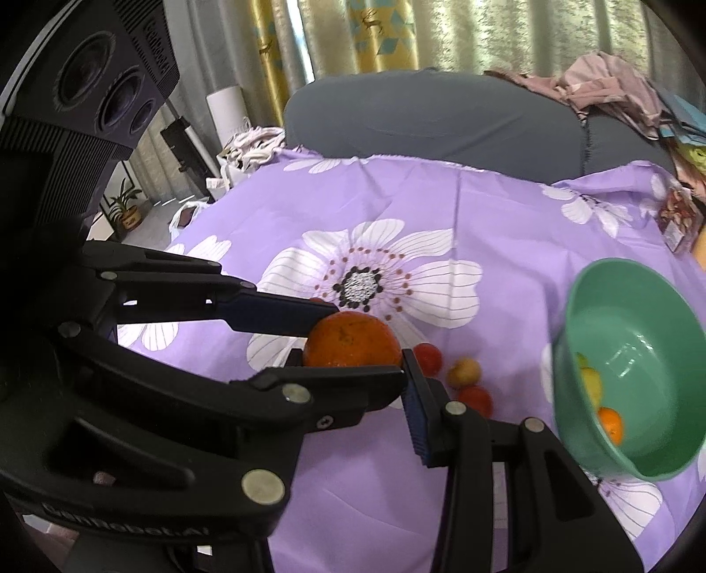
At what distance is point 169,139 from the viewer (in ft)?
3.093

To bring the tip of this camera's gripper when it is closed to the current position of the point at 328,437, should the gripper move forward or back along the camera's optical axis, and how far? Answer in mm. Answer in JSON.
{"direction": "forward", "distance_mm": 53}

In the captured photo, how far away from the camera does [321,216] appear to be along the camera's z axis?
0.392 m

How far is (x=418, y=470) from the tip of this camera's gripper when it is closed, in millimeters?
103

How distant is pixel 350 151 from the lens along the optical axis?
600mm

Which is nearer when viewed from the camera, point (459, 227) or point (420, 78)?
point (459, 227)

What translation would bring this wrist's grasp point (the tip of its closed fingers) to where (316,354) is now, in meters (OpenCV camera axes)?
(-0.016, -0.011, -0.028)

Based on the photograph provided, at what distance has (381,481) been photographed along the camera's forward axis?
0.499 ft

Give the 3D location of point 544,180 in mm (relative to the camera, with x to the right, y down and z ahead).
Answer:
(400, -227, 433)

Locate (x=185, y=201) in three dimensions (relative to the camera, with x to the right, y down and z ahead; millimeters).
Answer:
(-1220, -631, 1615)

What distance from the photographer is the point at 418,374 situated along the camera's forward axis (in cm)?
9.2

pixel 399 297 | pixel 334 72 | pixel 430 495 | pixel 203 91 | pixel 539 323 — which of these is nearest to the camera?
pixel 430 495

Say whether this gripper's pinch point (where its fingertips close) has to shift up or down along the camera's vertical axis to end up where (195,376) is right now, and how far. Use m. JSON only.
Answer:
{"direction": "up", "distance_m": 0.018}

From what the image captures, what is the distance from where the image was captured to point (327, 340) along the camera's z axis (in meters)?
0.102

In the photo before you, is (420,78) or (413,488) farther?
(420,78)

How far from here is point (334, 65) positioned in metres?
0.777

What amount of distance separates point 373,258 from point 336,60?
3.202 ft

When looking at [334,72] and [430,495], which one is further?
[334,72]

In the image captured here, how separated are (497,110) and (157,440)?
637 mm

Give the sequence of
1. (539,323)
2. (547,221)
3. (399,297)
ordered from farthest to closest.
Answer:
(547,221), (399,297), (539,323)

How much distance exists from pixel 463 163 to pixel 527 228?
26.0 centimetres

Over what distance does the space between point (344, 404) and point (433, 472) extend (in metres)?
0.139

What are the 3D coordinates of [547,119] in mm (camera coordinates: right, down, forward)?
(396, -348, 366)

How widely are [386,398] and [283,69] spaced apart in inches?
46.94

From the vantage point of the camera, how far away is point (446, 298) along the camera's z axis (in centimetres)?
24.1

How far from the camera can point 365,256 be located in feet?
0.932

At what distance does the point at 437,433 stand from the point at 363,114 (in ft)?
2.156
